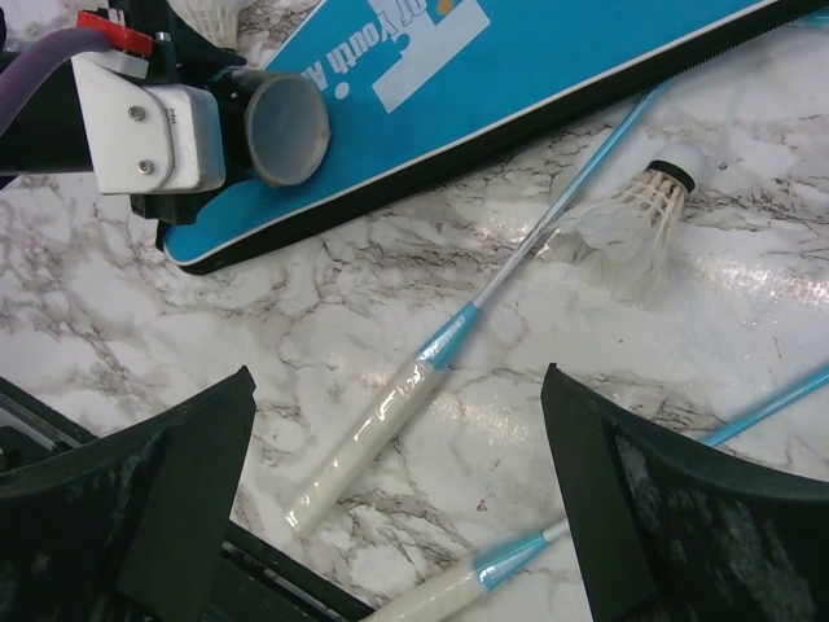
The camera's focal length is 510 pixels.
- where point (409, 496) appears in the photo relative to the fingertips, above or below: below
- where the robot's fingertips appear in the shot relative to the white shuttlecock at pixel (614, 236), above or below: below
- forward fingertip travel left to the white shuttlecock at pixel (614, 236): 0.100 metres
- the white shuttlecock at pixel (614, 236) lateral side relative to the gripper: right
